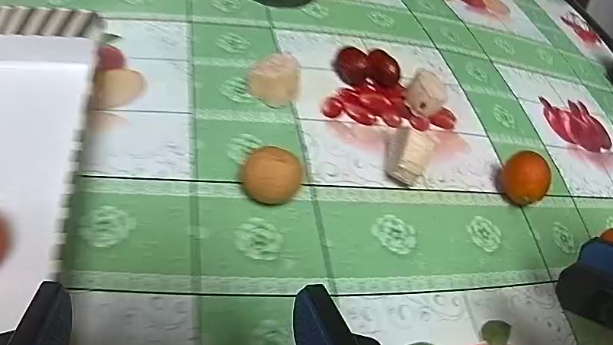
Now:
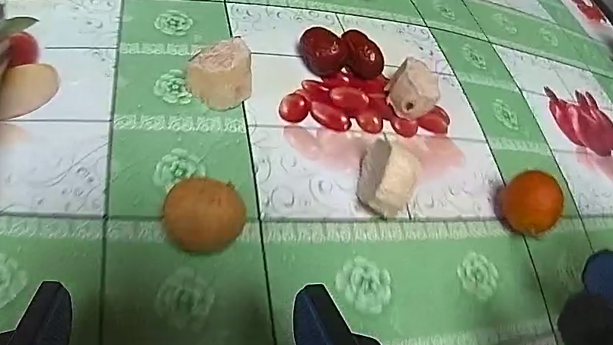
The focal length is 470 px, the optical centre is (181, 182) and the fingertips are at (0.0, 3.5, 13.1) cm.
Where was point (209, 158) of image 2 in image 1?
[269, 140]
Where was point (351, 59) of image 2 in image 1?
[375, 72]
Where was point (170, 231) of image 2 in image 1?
[245, 189]
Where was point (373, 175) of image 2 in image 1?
[396, 154]
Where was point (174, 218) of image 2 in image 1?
[250, 178]
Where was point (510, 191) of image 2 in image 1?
[507, 169]
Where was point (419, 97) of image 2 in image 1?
[430, 98]
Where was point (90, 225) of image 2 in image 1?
[181, 185]
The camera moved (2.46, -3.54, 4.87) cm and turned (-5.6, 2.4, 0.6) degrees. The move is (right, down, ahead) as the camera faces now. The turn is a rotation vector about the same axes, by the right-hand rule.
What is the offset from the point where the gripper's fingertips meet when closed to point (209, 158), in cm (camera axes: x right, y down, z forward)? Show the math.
Same point in image 1: (269, 140)
Lens distortion: small
Without the rotation = (269, 140) rotated by (5.6, -2.4, -0.6) degrees = (249, 93)
Parallax in y = 93 - 158 = -65 px
Pixels from centre = 93 - 182 = -89 px
Depth = (focal length * move down - pixels from centre * move ahead) / parallax = (470 * (-3.54) - (-89) * 4.87) / (-65) = (-1663.8 - (-433.43)) / (-65) = -1230.37 / (-65) = 18.9 cm
Right of the camera = (x - centre x) * depth / focal length = (209 - 181) * 18.9 / 470 = 1.1 cm
Down from the camera = (y - centre y) * depth / focal length = (158 - 182) * 18.9 / 470 = -1.0 cm
Offset = (right, down, depth) - fingertips = (1.1, -1.0, 18.9) - (0.0, 3.5, 13.1) = (1.1, -4.5, 5.8) cm
Would the fingertips close on that exact spot? no
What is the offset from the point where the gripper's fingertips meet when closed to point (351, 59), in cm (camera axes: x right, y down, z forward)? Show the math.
Same point in image 1: (375, 72)
Lens distortion: too large to triangulate
Depth by eye: about 22.1 cm
Right of the camera: about 8.6 cm
Down from the camera: about -6.2 cm
Offset = (right, down, depth) - fingertips = (8.6, -6.2, 22.1) - (0.0, 3.5, 13.1) = (8.6, -9.7, 9.0) cm
Would the fingertips close on that exact spot? no
